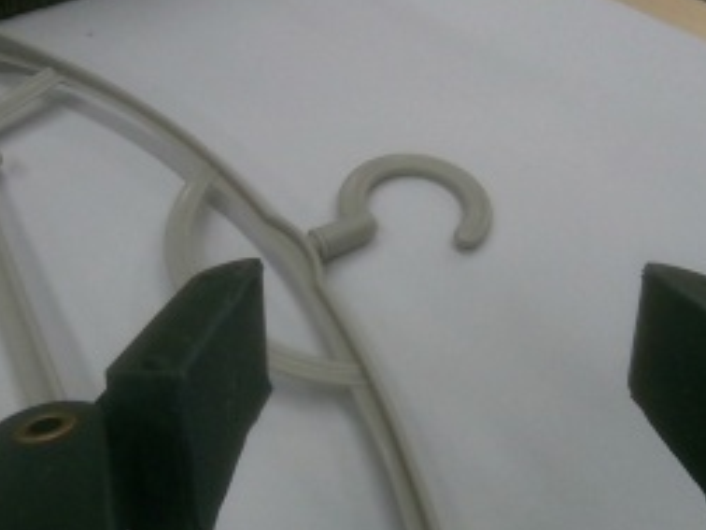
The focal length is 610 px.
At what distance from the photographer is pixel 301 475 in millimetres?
190

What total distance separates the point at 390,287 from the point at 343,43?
170 millimetres

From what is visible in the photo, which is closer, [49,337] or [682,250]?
[49,337]

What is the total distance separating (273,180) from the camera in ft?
0.889

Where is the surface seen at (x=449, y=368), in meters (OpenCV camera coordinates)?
(0.034, 0.036, 0.213)

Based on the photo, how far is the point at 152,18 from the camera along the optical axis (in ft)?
1.158

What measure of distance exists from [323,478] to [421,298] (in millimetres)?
77

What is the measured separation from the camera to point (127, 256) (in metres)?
0.243

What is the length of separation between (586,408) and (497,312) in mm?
47

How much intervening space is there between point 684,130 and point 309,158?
19.1 centimetres

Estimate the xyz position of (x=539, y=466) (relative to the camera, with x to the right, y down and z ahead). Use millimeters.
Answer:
(60, 64, 191)

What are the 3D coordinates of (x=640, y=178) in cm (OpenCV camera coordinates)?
(13.5, -4.1, 27.6)

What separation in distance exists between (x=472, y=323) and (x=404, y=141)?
0.344ft

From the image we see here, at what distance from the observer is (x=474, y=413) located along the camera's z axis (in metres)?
0.203

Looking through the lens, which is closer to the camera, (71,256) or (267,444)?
(267,444)

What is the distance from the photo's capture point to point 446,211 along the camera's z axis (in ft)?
0.854

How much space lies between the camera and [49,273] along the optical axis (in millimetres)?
237

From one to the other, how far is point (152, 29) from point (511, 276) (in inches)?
9.63

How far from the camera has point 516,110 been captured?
0.306 m

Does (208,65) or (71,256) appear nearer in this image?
(71,256)

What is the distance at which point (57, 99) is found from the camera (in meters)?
0.304

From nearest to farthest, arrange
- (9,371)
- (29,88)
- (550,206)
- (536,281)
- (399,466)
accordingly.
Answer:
(399,466) < (9,371) < (536,281) < (550,206) < (29,88)

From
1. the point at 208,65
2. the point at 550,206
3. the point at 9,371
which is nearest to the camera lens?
the point at 9,371
